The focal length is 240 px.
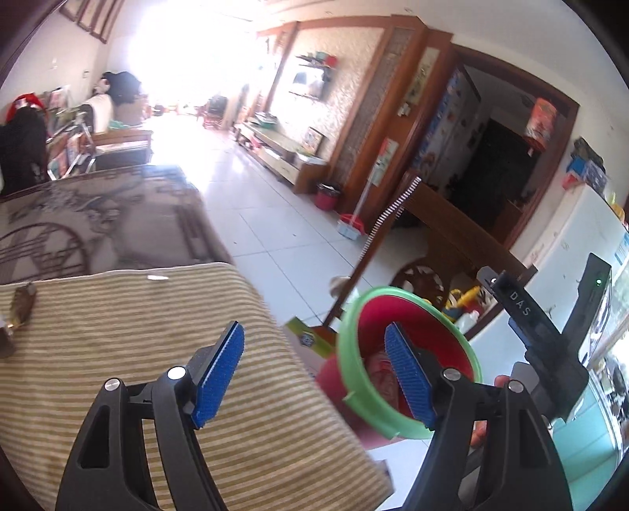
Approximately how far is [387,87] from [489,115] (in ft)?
6.869

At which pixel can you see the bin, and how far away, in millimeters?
(408, 427), 209 millimeters

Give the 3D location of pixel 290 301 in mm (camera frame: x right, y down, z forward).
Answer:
(-137, 214, 1382)

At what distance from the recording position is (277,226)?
6.407 ft

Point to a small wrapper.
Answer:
(22, 305)

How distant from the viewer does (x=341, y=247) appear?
6.687 feet

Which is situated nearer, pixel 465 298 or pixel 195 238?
pixel 195 238

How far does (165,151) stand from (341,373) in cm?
339.0

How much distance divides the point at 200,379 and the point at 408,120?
7.768 ft

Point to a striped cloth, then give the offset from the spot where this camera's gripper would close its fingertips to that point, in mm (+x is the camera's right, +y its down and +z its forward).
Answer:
(118, 334), offset (-238, 50, 81)

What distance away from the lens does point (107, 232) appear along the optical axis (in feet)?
1.043

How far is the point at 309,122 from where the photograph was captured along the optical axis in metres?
2.741

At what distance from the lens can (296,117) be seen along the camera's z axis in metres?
2.902

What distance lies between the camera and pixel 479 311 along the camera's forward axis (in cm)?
140.1

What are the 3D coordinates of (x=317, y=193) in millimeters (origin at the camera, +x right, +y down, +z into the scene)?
(35, -741, 2452)

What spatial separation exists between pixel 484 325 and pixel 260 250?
1.447m

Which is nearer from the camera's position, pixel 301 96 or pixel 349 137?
pixel 349 137

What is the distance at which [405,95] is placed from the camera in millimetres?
1724

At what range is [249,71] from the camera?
3.514m

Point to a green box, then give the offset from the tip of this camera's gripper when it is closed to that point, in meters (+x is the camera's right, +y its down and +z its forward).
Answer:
[310,339], offset (-0.009, 0.143, 0.422)
